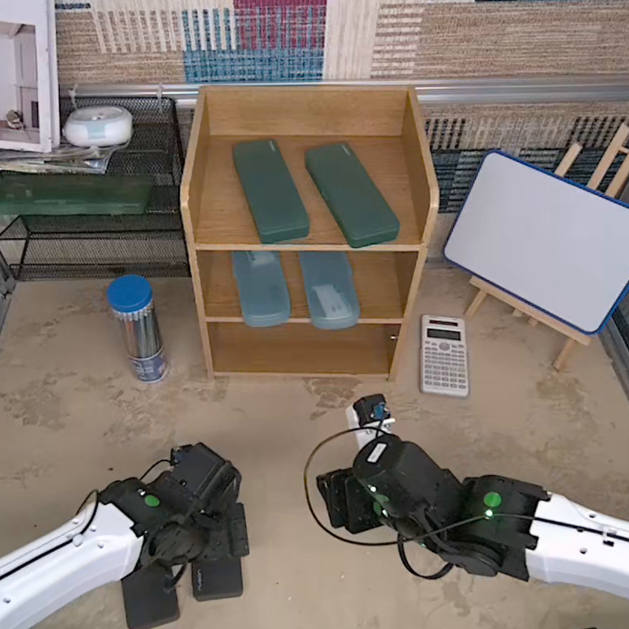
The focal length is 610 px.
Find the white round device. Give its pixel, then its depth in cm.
(95, 125), 89.0 cm
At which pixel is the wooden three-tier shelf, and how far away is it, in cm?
(311, 210), 85.5 cm
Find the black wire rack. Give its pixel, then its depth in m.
(30, 245), 1.186 m
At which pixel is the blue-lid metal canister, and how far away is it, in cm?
(129, 298), 92.0 cm
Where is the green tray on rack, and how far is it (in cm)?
(10, 192), 101.2 cm
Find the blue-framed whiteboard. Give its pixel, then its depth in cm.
(578, 252), 94.4 cm
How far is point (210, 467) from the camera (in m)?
0.669
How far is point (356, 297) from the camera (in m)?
0.930
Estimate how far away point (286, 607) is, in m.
0.837
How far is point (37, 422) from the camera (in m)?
1.018
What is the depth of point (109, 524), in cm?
57.2
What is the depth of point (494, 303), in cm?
108.7
